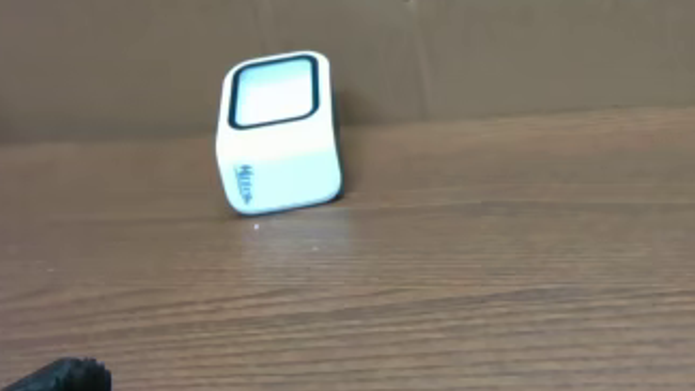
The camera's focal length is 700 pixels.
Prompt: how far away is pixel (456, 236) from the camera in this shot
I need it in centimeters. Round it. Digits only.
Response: 47

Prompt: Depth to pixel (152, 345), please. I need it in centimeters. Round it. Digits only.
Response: 44

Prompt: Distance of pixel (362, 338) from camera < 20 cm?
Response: No.

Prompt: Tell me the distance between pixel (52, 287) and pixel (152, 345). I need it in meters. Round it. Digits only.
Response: 0.13

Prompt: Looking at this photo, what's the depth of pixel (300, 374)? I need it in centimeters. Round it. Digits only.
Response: 39

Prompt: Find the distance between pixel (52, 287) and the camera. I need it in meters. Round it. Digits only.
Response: 0.52

